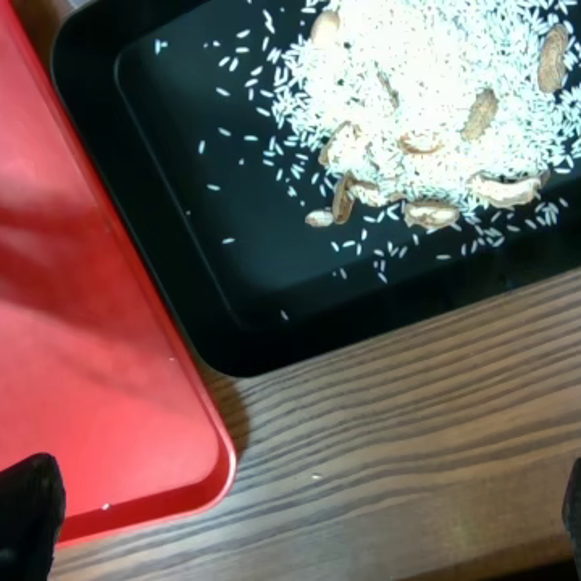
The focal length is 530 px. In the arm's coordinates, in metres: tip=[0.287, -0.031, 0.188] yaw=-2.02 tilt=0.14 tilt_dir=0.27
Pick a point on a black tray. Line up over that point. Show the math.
Black tray: at (270, 312)
Going straight down, the gripper lands at: (348, 238)
Error right in the picture ~ -0.044 m
Error up in the picture ~ -0.045 m
Picture right, in the arm's axes = (cos(yaw), sin(yaw)) = (cos(-2.02), sin(-2.02)) = (-0.434, -0.901)
Picture up, in the arm's axes = (-sin(yaw), cos(yaw)) = (0.901, -0.434)
Move = error right * picture right + error up * picture up = -0.044 * (-0.434, -0.901) + (-0.045) * (0.901, -0.434) = (-0.021, 0.059) m
New position = tip + move = (0.287, -0.031) + (-0.021, 0.059) = (0.266, 0.028) m
Length of the move = sqrt((-0.021)**2 + 0.059**2) = 0.063 m
Lined up to begin with (within 0.02 m)? 0.063 >= 0.02, so no
